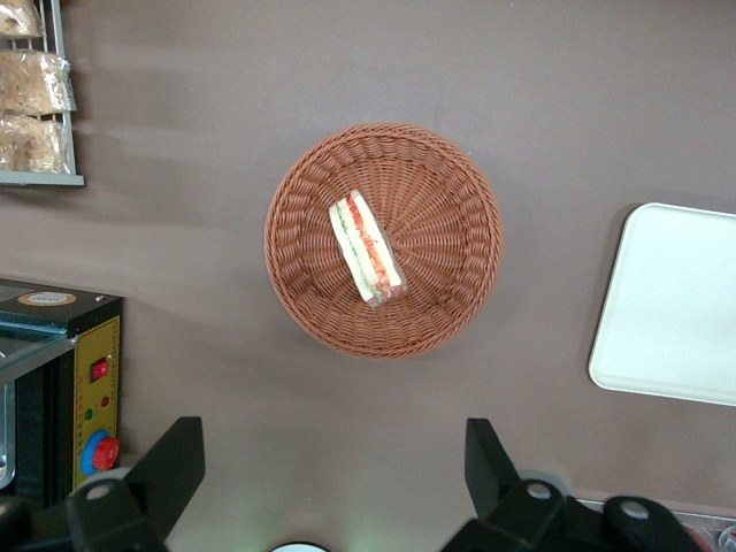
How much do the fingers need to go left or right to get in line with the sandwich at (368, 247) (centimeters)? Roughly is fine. Estimate: 1 centimeter right.
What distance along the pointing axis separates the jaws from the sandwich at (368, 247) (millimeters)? Estimated 358 millimeters.
